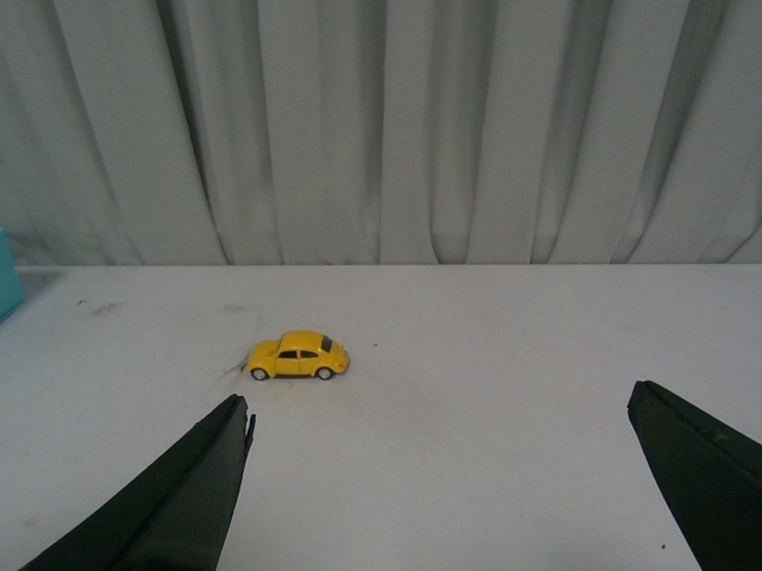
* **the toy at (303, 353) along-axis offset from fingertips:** 290mm.
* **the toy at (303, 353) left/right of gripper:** Left.
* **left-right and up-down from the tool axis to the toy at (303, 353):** Left 85mm; down 212mm.
